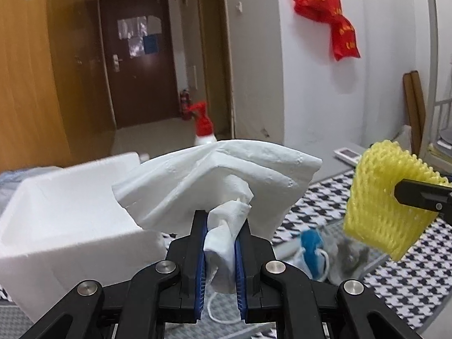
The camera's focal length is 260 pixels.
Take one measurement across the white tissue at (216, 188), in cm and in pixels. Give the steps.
Physical size ≈ 6.8 cm
Endpoints: (169, 154), (275, 230)
Size in the image = sqrt((275 - 169)^2 + (230 - 154)^2) = 130 px
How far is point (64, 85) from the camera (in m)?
1.28
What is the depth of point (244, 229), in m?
0.10
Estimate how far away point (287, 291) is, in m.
0.07
